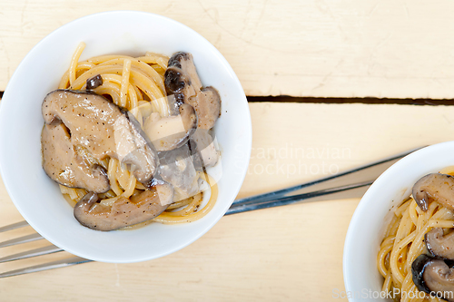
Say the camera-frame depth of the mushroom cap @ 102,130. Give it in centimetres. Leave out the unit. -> 21.0
